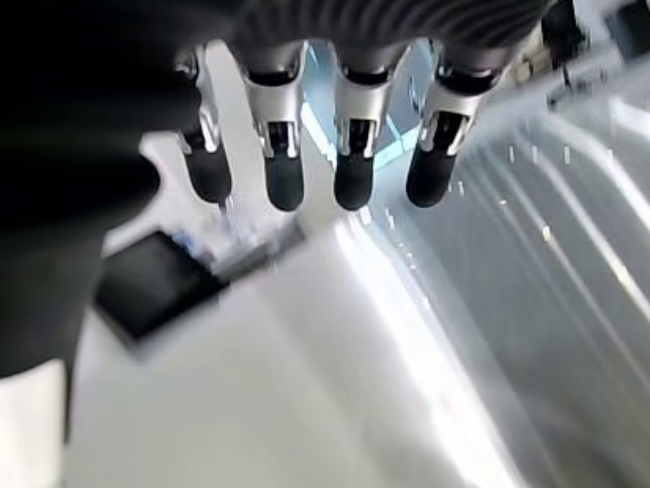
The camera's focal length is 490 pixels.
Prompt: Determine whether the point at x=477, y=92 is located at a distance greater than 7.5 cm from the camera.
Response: Yes

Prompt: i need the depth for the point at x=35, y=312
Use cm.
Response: 5.1 cm

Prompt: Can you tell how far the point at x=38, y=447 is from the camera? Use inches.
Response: 2.3 in

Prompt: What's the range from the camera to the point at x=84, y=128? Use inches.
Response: 1.8 in

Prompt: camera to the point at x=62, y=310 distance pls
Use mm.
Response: 53 mm

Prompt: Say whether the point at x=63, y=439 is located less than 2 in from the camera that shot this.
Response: No

